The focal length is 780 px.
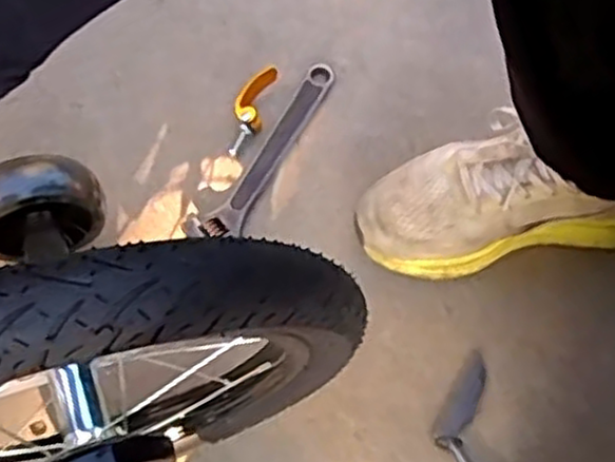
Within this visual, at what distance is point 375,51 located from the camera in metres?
0.745

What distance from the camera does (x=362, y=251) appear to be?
0.653 m

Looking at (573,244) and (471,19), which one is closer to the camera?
(573,244)

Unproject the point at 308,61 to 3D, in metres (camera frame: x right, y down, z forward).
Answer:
(0.001, -0.159, 0.741)

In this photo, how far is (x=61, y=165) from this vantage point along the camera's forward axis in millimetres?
592

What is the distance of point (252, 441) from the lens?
60.3cm

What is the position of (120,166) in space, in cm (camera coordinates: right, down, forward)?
(-16.9, -5.8, 70.9)

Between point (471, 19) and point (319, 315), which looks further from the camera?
point (471, 19)

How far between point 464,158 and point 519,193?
0.051 metres

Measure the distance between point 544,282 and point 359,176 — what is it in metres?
0.183

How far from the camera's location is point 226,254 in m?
0.335

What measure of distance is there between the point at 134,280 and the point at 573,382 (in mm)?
436

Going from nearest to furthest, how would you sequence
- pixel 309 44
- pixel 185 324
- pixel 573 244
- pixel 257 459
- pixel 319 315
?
pixel 185 324, pixel 319 315, pixel 257 459, pixel 573 244, pixel 309 44

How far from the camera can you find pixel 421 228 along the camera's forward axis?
61.6 cm

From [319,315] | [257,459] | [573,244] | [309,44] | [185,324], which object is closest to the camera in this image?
[185,324]

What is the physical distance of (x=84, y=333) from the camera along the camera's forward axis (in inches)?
11.66

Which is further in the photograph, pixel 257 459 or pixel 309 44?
pixel 309 44

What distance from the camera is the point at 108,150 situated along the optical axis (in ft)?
2.346

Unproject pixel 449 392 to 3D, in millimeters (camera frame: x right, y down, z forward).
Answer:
(114, 130, 617)

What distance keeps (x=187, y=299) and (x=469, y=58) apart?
0.507 meters

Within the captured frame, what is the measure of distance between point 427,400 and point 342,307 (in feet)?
0.830

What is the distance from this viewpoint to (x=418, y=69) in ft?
2.413

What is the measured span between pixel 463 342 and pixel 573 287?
0.108 meters
